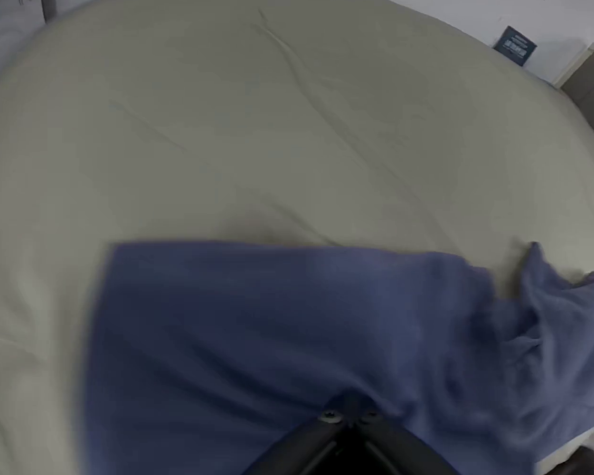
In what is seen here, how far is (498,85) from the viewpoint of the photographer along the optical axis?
389mm

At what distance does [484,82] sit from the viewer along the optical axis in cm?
35.9

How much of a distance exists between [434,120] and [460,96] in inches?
4.78

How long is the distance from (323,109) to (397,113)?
0.072 m

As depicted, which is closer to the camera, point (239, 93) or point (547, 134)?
point (239, 93)

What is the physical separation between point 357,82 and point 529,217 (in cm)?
22.1

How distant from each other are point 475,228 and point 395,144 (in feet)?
0.296

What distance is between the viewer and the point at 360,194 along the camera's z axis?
0.530 feet

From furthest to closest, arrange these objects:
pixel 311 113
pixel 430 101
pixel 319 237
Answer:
pixel 430 101 → pixel 311 113 → pixel 319 237

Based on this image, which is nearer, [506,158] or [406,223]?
[406,223]

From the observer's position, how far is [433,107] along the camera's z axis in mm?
240

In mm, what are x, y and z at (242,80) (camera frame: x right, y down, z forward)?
(-46, -122, 190)

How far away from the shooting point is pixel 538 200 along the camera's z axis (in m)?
0.234

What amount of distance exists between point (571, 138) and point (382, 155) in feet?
2.668

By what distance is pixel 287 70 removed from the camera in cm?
20.7

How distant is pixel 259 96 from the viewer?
0.603 ft

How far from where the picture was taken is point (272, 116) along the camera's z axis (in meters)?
0.176

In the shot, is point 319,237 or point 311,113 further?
point 311,113

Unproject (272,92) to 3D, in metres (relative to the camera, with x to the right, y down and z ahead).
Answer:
(-0.022, -0.110, 0.189)

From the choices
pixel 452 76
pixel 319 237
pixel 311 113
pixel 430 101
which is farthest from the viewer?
pixel 452 76

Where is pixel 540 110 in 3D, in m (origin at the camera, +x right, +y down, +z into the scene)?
(0.576, -0.361, 0.444)

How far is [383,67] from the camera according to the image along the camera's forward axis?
25.3 cm

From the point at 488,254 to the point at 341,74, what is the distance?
0.203 m
